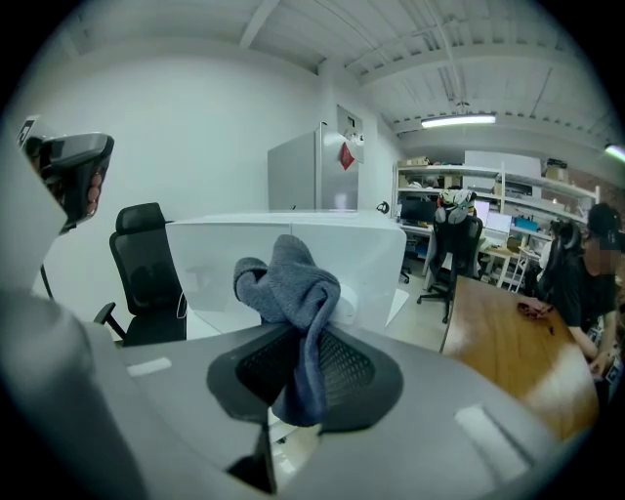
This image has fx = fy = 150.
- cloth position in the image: (291, 288)
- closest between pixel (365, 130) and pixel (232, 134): pixel (232, 134)
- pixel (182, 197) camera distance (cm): 83
